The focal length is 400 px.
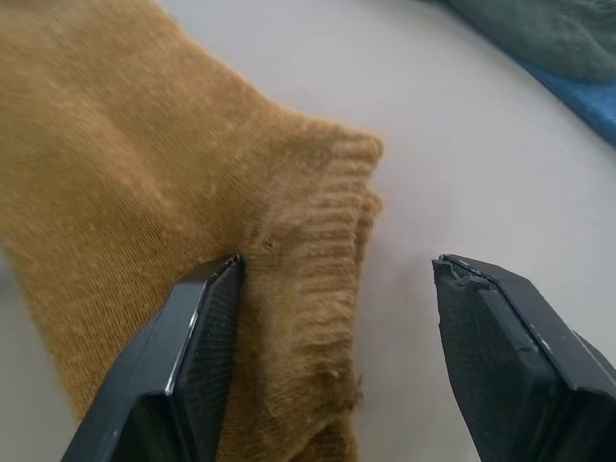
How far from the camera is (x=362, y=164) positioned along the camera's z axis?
3.78 inches

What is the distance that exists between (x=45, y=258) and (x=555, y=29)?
0.719 ft

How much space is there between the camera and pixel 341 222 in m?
0.090

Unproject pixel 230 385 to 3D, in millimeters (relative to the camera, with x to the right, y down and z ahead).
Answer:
(-17, 33, 83)

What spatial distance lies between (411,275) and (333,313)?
3.8cm

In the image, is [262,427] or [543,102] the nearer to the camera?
[262,427]

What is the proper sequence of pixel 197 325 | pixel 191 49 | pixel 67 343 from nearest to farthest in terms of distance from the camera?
pixel 197 325
pixel 67 343
pixel 191 49

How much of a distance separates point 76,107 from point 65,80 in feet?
0.043

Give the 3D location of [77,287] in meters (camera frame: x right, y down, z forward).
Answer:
(-0.055, 0.014, 0.092)

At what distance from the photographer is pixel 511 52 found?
0.185 meters

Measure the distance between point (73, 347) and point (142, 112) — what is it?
2.63 inches

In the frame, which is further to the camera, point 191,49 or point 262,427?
point 191,49

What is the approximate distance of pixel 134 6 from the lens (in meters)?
0.130

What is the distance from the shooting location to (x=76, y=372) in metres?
0.085

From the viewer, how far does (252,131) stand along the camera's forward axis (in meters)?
0.107

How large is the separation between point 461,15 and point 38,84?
183mm

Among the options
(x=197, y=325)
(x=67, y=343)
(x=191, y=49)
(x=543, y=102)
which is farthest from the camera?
(x=543, y=102)

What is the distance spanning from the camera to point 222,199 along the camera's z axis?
0.102 meters

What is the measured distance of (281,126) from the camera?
10.6cm

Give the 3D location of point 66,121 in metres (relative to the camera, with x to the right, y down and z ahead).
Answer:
(-0.068, -0.031, 0.109)

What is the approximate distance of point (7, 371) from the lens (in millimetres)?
84

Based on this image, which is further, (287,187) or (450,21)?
(450,21)

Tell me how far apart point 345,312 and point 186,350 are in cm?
3.3
